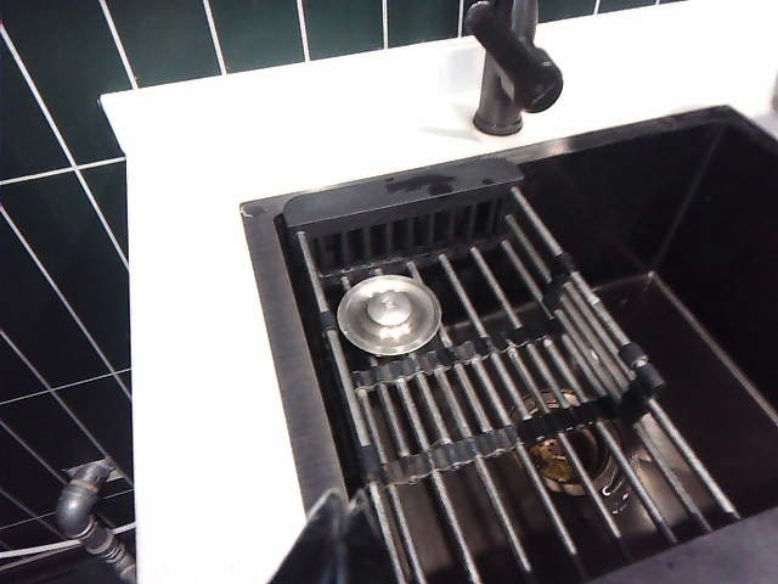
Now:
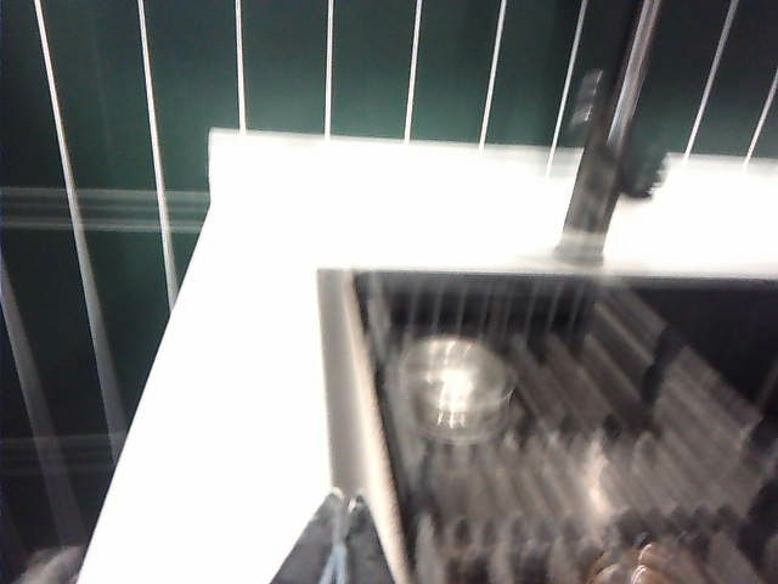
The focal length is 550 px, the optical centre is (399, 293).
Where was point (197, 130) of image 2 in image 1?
[87, 101]
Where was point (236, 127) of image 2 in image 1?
[126, 87]
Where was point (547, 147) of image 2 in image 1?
[453, 38]
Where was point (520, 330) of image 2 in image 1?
[444, 250]
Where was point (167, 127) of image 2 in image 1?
[54, 101]
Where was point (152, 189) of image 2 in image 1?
[61, 162]
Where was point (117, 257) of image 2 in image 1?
[51, 229]
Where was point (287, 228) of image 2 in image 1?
[208, 193]
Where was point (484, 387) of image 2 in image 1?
[413, 327]
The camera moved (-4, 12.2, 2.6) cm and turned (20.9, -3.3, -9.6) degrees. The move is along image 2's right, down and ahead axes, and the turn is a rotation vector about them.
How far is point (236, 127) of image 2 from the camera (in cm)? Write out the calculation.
Match in image 1: (126, 87)
Lens distortion: small
Without the rotation = (126, 87) rotated by (-20.9, 3.3, 9.6) degrees = (201, 263)
Shift in y = 263 - 127 = 136 px
Pixels from centre = 263 - 293 = -30 px
Depth = (focal length · move down - pixels from centre · move ahead) / shift = (550 · 12.2 - (-30) · 2.6) / 136 = (6710 - (-78)) / 136 = 6788 / 136 = 49.9 cm
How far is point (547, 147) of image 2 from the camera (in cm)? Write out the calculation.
Match in image 1: (453, 38)
Lens distortion: small
Without the rotation = (453, 38) rotated by (-20.9, 3.3, 9.6) degrees = (502, 267)
Shift in y = 267 - 147 = 120 px
Pixels from centre = 267 - 293 = -26 px
Depth = (focal length · move down - pixels from centre · move ahead) / shift = (550 · 12.2 - (-26) · 2.6) / 120 = (6710 - (-67.6)) / 120 = 6777.6 / 120 = 56.5 cm
